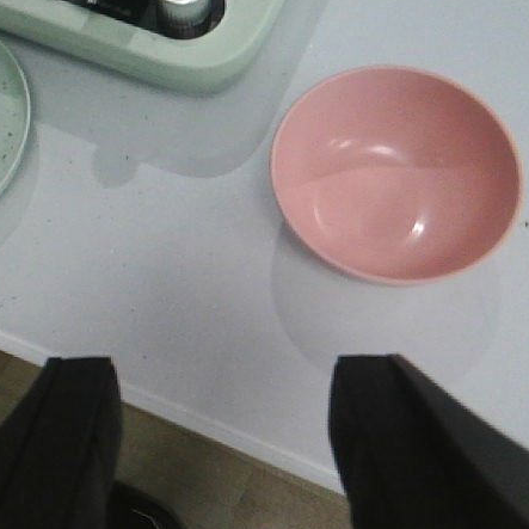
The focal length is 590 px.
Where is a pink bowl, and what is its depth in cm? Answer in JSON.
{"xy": [397, 171], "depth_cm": 36.7}
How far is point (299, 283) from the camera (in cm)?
35.9
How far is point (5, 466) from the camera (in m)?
0.08
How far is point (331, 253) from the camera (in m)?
0.35
